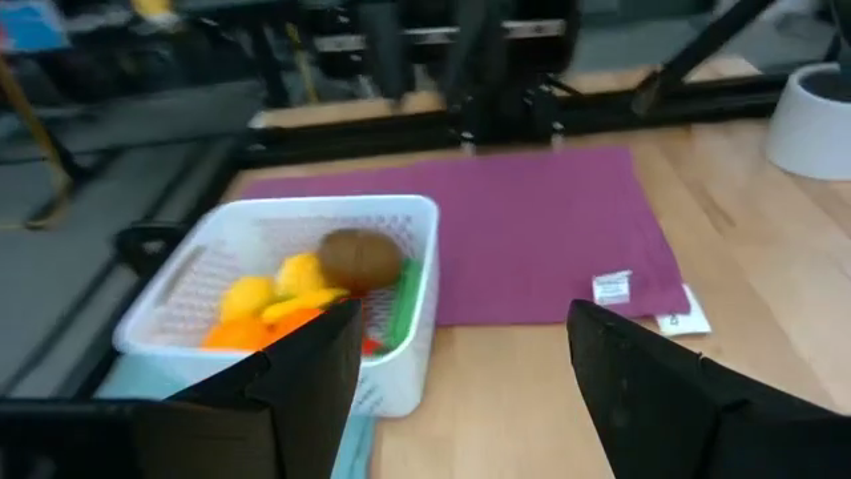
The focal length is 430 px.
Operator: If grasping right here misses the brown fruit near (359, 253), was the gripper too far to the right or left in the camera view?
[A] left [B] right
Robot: B
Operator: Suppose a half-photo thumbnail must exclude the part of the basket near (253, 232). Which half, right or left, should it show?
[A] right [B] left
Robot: A
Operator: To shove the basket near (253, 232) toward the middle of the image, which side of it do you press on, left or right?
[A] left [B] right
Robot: A
